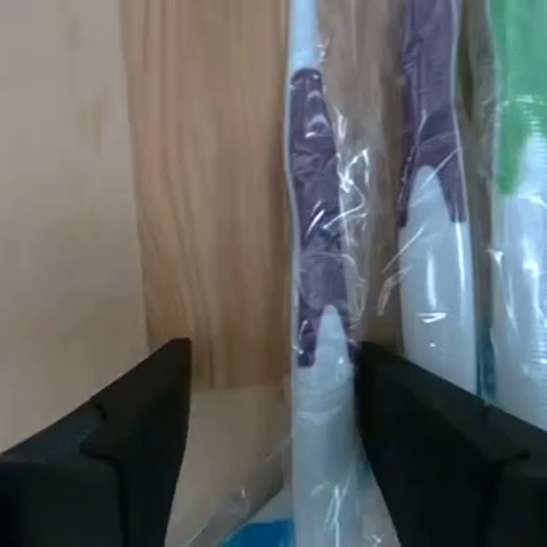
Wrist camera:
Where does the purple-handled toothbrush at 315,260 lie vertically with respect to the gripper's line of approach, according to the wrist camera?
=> Should be 1.0 inches up.
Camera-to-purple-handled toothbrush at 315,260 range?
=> Roughly 3.7 inches.
